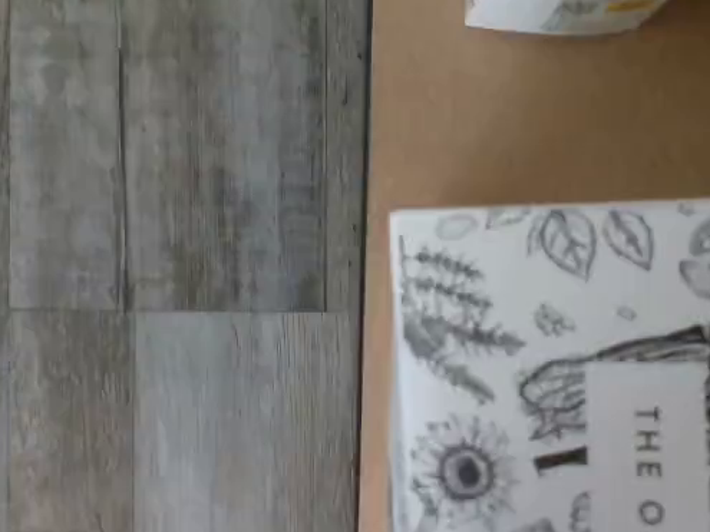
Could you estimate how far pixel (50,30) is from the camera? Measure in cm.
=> 37.4 centimetres.
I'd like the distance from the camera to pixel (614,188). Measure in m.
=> 0.297 metres.
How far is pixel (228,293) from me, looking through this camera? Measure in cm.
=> 37.3 centimetres.
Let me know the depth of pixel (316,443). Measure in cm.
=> 37.2 centimetres.
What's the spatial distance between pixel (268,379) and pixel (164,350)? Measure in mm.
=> 47 millimetres.
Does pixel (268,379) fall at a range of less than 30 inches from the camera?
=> Yep.
